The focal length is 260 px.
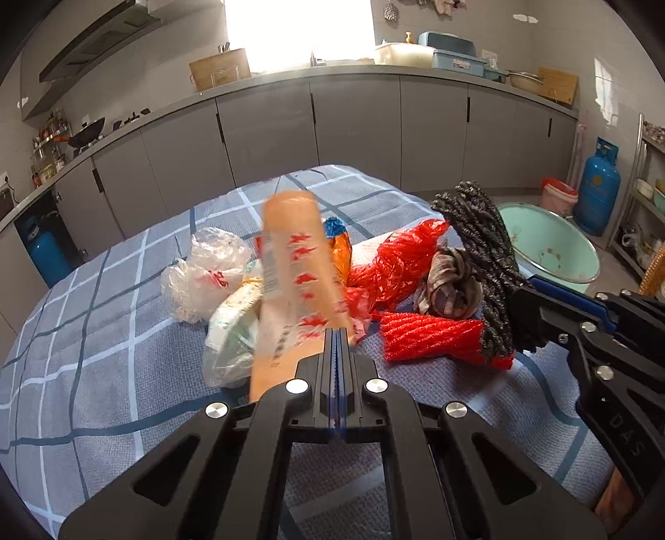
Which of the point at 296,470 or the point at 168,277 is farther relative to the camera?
the point at 168,277

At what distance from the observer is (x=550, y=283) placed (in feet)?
0.316

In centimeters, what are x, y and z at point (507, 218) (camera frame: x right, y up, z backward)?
(32.1, 10.1, -38.6)

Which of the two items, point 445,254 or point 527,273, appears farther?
point 527,273

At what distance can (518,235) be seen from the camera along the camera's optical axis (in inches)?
16.00

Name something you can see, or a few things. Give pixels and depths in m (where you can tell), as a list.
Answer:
- red foam net [432, 337]
- clear crinkled bag [200, 274]
- worktop [83, 332]
- crumpled red plastic bag [399, 258]: 0.225 m

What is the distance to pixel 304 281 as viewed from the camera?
5.82 inches

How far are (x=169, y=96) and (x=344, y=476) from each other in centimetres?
195.0

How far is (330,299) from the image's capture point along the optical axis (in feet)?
0.467

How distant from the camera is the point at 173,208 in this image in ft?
3.763

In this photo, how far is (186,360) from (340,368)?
17.7cm

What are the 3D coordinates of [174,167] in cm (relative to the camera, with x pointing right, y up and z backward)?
(-78.3, 52.3, -101.2)

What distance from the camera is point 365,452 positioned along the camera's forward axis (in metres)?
0.133

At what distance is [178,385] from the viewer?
175 millimetres

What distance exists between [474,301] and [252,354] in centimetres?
17.9

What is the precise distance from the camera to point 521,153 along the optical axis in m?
1.214

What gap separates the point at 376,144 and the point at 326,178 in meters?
0.830

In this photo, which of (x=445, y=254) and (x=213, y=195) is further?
(x=213, y=195)
